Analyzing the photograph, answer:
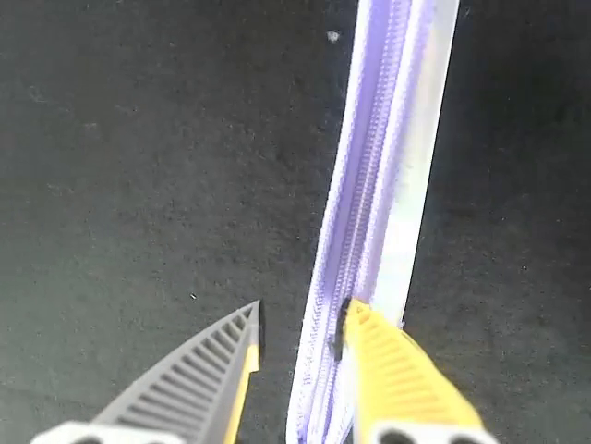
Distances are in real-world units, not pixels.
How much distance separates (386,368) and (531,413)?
0.679 feet

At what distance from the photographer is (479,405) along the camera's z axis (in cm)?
25.5

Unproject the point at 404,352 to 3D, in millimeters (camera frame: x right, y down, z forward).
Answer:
(30, 34, 105)

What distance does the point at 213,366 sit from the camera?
97 millimetres

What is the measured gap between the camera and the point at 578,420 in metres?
0.24

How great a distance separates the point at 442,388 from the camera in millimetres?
89

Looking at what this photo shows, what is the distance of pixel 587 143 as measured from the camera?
199mm

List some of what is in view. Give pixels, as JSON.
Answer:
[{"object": "zip", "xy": [369, 185]}]

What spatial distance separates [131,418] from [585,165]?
0.22m

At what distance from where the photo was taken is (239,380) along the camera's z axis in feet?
0.33

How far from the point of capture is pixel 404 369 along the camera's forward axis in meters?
0.10

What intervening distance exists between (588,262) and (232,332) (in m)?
0.20

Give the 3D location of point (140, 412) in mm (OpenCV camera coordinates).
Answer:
(-28, 37, 80)

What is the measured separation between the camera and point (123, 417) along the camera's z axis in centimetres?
7.8

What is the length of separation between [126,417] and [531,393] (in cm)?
24.8
